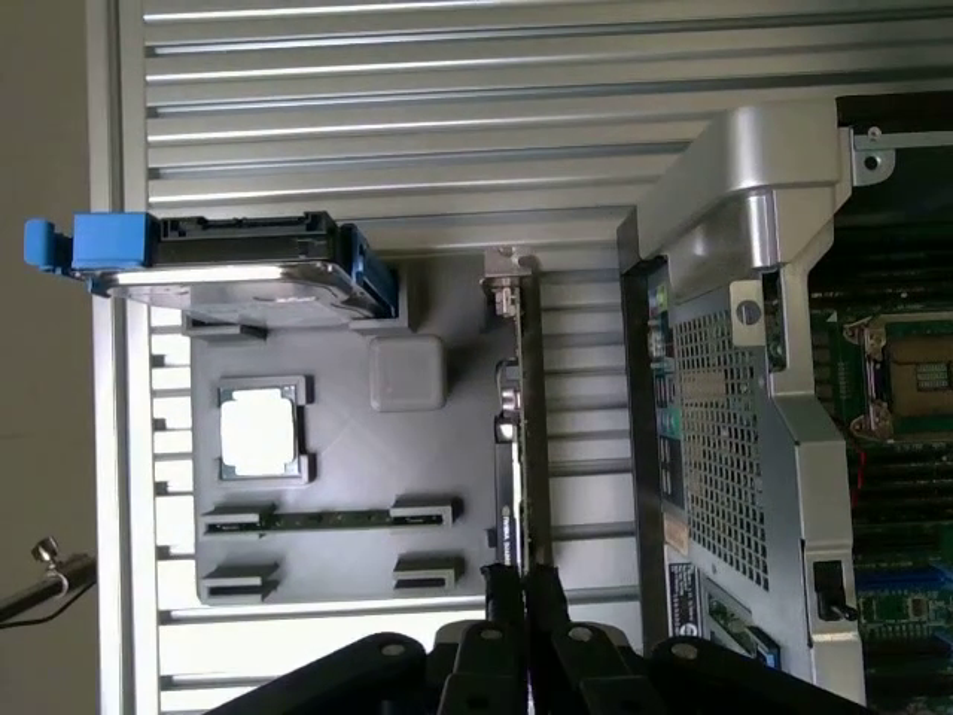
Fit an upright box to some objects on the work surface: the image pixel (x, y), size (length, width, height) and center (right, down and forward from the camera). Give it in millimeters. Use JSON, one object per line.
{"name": "silver computer case", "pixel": [740, 222], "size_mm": [236, 44, 172], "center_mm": [112, 36, 279]}

